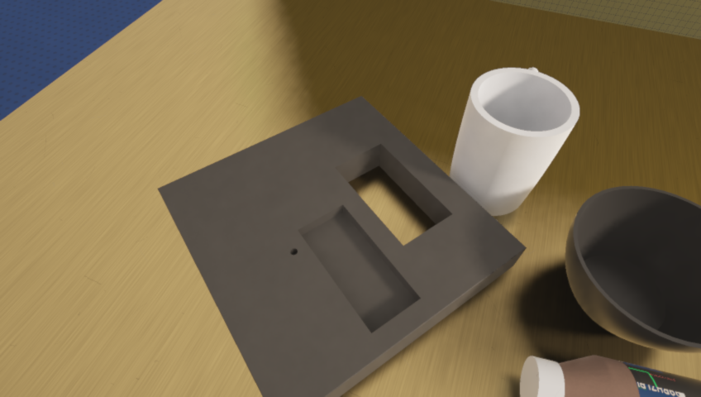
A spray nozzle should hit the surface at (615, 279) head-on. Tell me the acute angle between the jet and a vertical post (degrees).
0°
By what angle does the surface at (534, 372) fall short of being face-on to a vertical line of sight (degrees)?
89°
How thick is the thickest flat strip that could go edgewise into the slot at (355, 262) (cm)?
4 centimeters
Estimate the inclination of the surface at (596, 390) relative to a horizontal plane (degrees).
26°
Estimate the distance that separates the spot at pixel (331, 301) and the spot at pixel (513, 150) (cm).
15 centimeters
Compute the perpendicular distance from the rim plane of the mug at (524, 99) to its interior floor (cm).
9 centimeters
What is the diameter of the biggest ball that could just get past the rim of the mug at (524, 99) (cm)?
6 centimeters
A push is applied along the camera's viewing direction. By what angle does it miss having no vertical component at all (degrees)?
54°
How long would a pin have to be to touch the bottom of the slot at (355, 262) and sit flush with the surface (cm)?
1 centimeter
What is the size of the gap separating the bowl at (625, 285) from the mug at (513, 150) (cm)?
3 centimeters
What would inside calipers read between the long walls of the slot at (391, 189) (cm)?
5 centimeters
